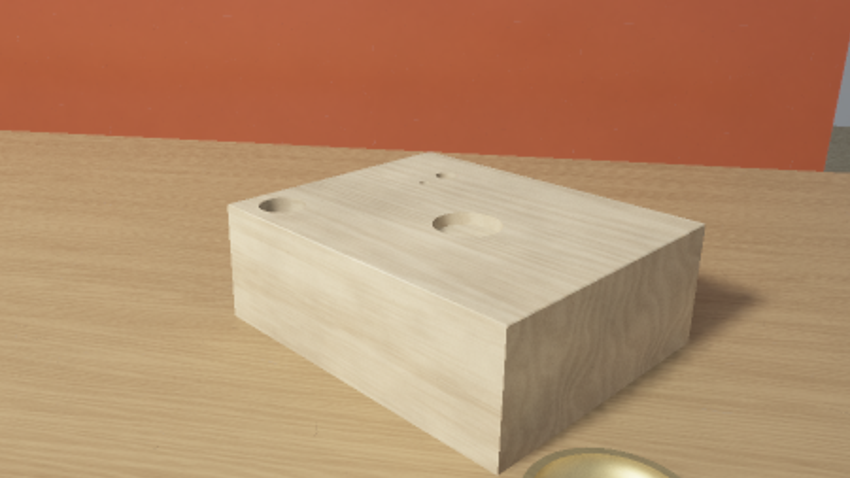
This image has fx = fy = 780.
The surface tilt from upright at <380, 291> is 0°.
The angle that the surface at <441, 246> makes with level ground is 1°.
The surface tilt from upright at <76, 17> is 0°.
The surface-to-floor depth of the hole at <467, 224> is 0.6 centimetres.
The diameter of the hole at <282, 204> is 2.2 centimetres.
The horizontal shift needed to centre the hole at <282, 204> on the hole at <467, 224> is 8.7 centimetres.
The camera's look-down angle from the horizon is 22°.
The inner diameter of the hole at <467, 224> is 3.0 centimetres.
